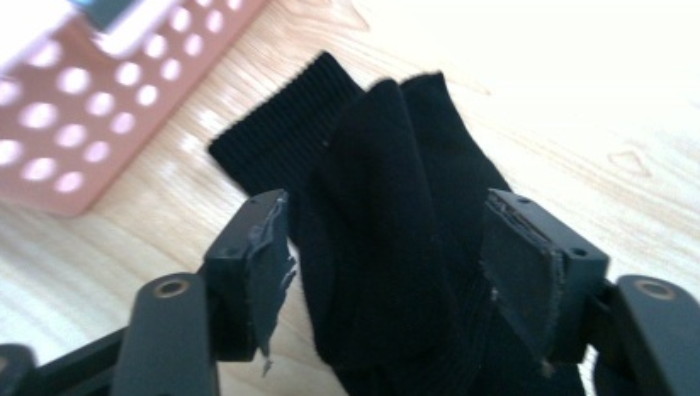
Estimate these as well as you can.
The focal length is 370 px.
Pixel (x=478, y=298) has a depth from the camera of 6.1 inches.
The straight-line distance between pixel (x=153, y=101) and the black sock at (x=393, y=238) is 4.6 inches.
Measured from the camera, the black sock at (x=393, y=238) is 5.7 inches away.
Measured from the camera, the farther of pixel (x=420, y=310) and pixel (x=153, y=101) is pixel (x=153, y=101).
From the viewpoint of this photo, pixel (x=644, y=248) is 6.6 inches away.
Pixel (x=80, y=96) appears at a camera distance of 5.0 inches.
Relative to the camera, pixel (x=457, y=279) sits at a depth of 6.3 inches.
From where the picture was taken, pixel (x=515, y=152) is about 7.0 inches away.
